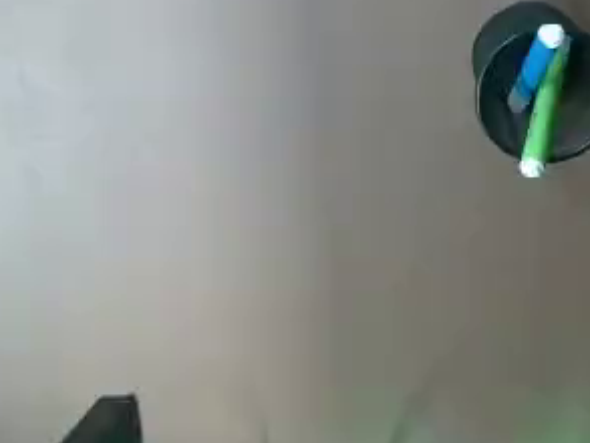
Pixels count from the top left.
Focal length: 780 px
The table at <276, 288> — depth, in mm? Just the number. 670
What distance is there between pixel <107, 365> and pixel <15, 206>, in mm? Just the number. 163
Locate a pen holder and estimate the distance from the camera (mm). <584, 105>, 471 mm
